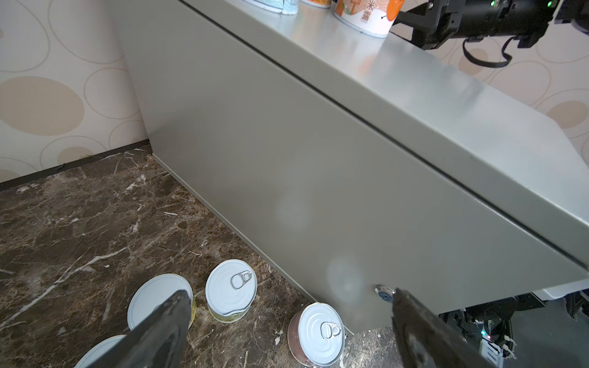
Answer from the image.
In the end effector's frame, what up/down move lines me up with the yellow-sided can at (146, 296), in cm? Down by 16.2 centimeters.
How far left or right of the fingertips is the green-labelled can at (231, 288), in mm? Left by 89 millimeters.
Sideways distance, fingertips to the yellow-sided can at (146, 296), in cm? Left by 19.2 centimeters.
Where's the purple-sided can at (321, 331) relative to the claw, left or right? Right.
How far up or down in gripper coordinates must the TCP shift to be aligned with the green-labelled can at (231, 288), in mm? Down by 183 millimeters.
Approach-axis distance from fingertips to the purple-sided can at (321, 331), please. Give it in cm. 12.2 centimeters.
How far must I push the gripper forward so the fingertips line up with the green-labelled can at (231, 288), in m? 0.151 meters.
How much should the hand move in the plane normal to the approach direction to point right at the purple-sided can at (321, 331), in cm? Right by 4.7 centimeters, then down by 23.6 centimeters.
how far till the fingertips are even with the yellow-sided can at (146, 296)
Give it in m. 0.125 meters.
